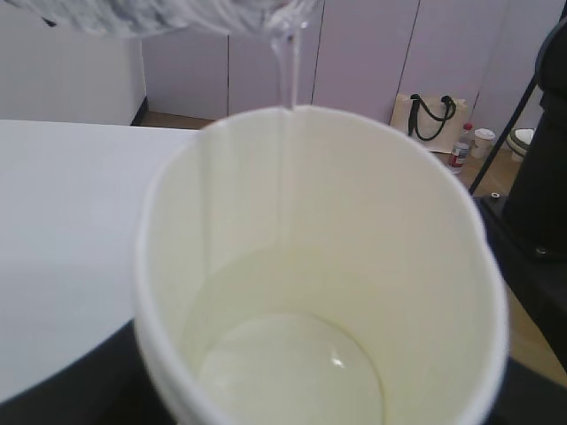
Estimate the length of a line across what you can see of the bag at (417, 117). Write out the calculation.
Real span: about 36.5 cm
Endpoints: (393, 112), (461, 128)
Span in the image = sqrt((461 - 393)^2 + (128 - 112)^2) = 70 px
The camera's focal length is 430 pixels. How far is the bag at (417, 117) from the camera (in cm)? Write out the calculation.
Depth = focal length * real span / span in the image = 430 * 36.5 / 70 = 224.2 cm
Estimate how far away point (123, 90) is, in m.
1.701
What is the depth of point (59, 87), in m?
1.147
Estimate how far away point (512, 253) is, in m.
0.300
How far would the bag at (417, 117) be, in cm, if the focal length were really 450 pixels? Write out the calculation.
Depth = focal length * real span / span in the image = 450 * 36.5 / 70 = 234.6 cm
